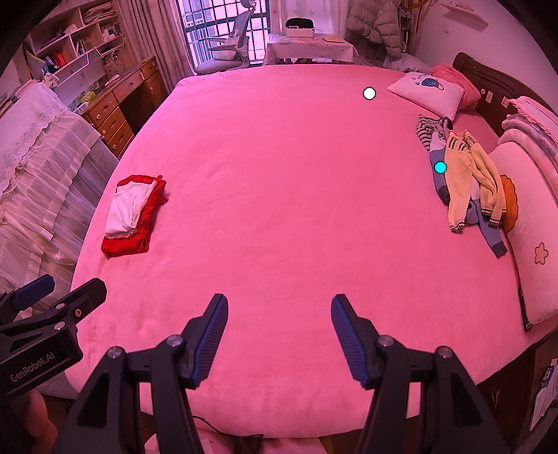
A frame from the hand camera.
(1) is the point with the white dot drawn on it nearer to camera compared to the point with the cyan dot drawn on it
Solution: no
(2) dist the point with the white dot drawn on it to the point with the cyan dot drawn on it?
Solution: ~57.4 centimetres
